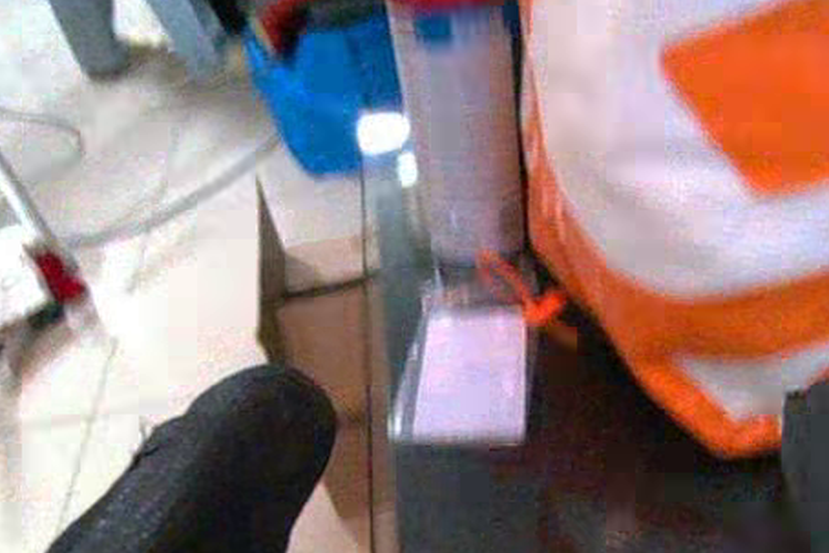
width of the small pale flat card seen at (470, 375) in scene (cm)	5.4
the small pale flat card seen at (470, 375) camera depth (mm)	379
